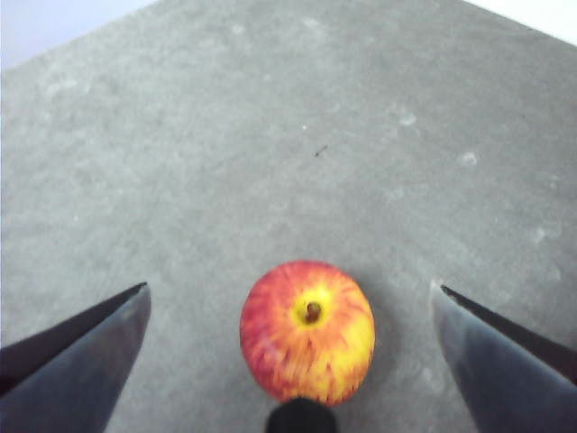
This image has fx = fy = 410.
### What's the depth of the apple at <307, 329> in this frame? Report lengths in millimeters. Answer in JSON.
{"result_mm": 194}

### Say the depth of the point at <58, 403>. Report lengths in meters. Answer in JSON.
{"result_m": 0.084}

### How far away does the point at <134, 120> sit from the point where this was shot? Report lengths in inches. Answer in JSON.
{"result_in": 15.1}

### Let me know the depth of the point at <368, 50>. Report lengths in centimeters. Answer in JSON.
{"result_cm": 42.1}

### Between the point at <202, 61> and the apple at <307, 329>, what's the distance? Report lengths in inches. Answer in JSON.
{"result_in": 13.2}

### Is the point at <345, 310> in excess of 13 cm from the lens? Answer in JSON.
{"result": true}

